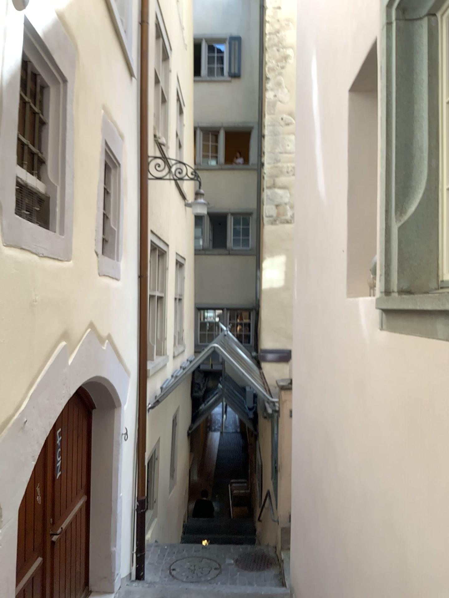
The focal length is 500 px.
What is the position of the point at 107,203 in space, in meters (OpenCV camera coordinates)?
(-0.96, -0.76, 4.09)

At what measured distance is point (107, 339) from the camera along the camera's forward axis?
4.09 metres

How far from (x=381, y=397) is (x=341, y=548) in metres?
1.20

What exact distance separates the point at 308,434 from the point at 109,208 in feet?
8.09

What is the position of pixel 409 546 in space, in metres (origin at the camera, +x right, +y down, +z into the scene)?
(0.65, 0.88, 1.78)

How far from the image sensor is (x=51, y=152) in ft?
9.47

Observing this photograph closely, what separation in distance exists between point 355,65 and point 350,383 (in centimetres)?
170

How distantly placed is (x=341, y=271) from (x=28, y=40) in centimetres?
209

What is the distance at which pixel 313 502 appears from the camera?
3811 millimetres

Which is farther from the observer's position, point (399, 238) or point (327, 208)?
point (327, 208)

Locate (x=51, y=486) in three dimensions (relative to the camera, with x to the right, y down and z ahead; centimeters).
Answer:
(-126, 136, 363)

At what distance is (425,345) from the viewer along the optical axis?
1658mm

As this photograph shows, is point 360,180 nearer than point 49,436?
Yes

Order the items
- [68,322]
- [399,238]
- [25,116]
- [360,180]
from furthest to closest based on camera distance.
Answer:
[68,322], [360,180], [25,116], [399,238]

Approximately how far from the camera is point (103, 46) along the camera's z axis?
12.6 feet

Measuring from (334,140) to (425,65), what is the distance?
1.01 m

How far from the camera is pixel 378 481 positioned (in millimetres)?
2158

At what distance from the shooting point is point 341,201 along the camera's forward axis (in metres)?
2.95

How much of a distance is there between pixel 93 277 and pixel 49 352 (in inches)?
41.1

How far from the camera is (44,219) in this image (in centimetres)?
270

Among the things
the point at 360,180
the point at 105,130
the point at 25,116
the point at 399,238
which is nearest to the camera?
the point at 399,238

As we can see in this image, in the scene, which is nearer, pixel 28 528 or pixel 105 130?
pixel 28 528

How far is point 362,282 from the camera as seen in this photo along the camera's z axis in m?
2.65
